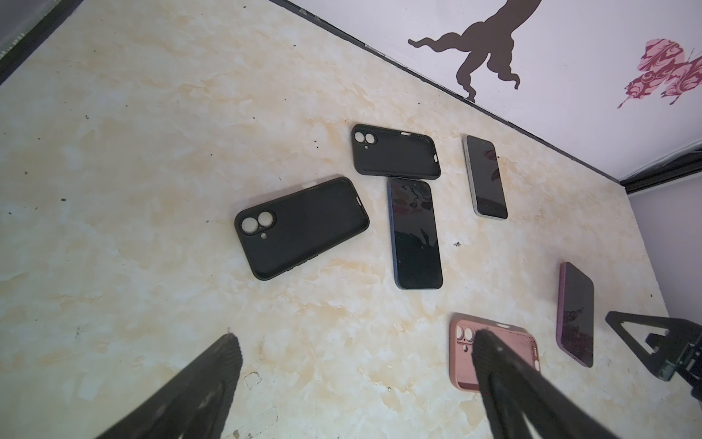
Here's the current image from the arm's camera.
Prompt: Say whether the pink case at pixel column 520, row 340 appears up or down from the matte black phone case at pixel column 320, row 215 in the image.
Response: down

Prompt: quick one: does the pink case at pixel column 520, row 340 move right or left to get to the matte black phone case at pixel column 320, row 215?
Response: left

